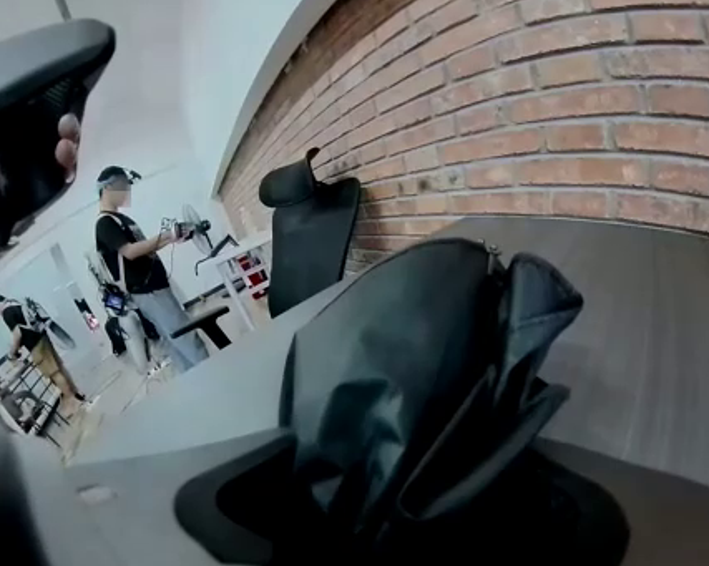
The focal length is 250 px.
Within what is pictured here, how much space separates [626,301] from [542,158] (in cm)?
33.0

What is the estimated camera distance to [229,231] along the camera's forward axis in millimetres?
3691

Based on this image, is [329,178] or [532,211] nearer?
[532,211]

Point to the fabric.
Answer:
(425, 352)

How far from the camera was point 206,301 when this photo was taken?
370.9 centimetres

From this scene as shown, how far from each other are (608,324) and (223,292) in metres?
4.168

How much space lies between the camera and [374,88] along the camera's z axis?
23.34 inches

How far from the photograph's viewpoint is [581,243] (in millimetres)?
268

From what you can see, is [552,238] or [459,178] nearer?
[552,238]

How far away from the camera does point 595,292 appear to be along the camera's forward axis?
0.587 feet

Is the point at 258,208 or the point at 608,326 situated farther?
the point at 258,208

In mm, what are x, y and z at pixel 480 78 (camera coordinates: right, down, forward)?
(225, -404, 374)

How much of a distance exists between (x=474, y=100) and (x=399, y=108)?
21.1 cm

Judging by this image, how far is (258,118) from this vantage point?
128.5 cm

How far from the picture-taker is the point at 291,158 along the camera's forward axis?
3.785 ft

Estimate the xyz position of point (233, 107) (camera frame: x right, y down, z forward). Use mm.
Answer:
(-656, -918, 1144)

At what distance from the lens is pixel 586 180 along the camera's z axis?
0.988 ft

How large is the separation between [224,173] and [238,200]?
0.302m
